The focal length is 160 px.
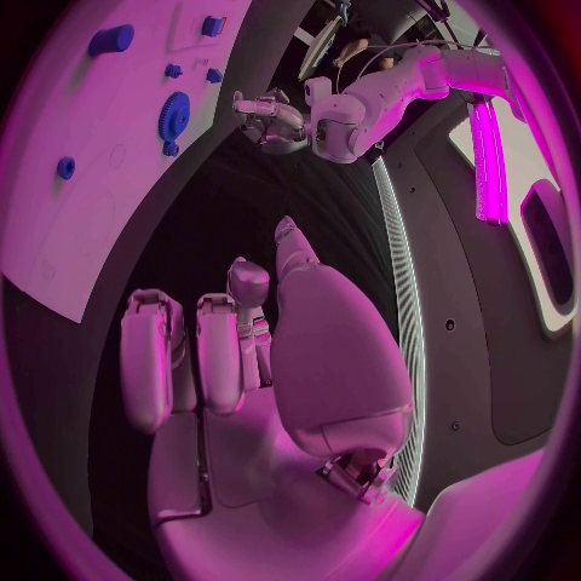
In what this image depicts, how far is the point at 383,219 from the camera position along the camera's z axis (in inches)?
69.12

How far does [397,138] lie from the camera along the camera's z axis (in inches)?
77.78

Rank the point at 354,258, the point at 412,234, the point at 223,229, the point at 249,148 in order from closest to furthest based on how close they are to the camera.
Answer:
1. the point at 223,229
2. the point at 249,148
3. the point at 354,258
4. the point at 412,234

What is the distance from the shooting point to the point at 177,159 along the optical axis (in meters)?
0.234

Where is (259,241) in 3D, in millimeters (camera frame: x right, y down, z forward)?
(-121, -182, 737)

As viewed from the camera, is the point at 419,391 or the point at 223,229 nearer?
the point at 223,229

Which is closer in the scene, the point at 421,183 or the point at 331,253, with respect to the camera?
the point at 331,253

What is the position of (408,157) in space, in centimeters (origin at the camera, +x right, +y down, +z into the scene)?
(179.2, -155.3, 168.3)

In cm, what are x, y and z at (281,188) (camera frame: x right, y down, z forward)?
(-2.6, -48.9, 90.4)

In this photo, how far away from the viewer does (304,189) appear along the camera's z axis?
3.335 ft

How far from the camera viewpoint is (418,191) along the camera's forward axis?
57.43 inches

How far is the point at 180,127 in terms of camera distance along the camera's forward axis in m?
0.161

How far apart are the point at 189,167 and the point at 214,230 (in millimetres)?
332

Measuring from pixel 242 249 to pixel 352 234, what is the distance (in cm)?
91.0

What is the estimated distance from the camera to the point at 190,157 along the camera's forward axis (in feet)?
0.925

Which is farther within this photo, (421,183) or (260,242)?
(421,183)

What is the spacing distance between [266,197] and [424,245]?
156.2 cm

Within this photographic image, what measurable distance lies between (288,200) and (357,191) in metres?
1.055

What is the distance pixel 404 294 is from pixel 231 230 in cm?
151.7

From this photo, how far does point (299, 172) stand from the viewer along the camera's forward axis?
1.047 metres

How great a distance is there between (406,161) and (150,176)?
285.5 centimetres

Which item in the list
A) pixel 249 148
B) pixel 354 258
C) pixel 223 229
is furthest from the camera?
pixel 354 258

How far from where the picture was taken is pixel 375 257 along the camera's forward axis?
133.4 cm
